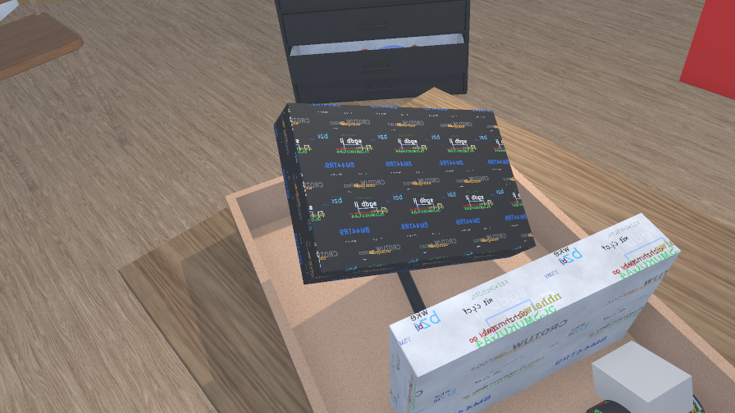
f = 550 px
Depth reading at the box near (642, 381)?
(a) 27 cm
(b) 53 cm
b
Which one is closer to the lens, the surface at (714, 115) or the surface at (446, 251), in this image?
(a) the surface at (446, 251)
(b) the surface at (714, 115)
a
Please report the distance between the lens and the surface at (355, 356).
(a) 42 cm
(b) 26 cm
(c) 69 cm
(d) 114 cm
c
How far from the camera would you say the surface at (353, 114) is?
(a) 145 cm
(b) 66 cm
b
Along the viewing direction, how far away is the surface at (413, 383)?
(a) 11 cm
(b) 102 cm
(c) 48 cm
(d) 23 cm
c
The box near (642, 381) and the surface at (353, 114): distance?
(a) 42 cm
(b) 88 cm
a
For the surface at (441, 336) and the surface at (173, 192), which is farther from the camera?
(a) the surface at (173, 192)
(b) the surface at (441, 336)
a
Judging from the image, how far is the surface at (173, 192) from the surface at (441, 336)?
(a) 113 cm
(b) 269 cm
(c) 73 cm
(d) 174 cm
d
